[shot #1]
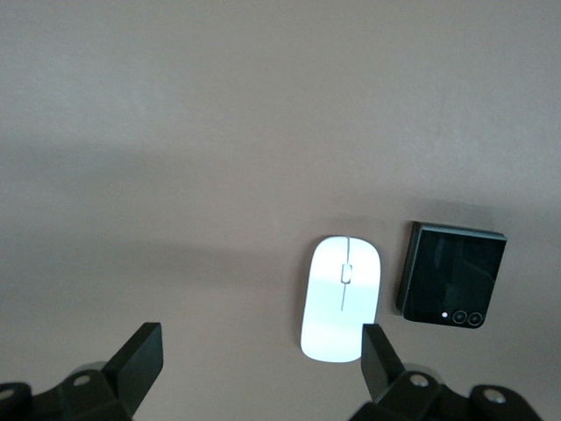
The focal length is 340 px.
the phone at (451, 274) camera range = 10.9 inches.
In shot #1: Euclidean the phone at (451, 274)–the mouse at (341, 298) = 3.7 inches.
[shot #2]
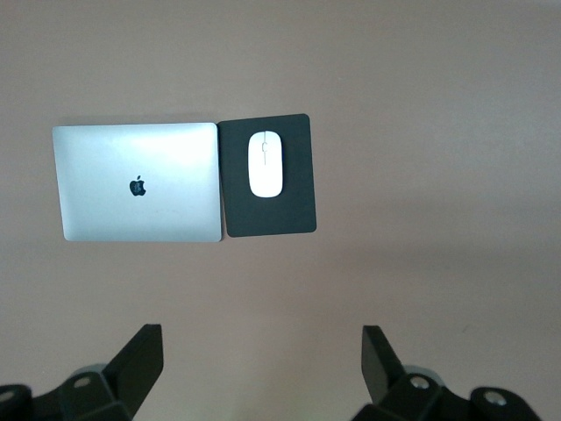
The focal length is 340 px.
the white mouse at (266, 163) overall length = 4.4 inches.
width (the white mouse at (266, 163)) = 2.3 inches.
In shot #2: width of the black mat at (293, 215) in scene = 6.5 inches.
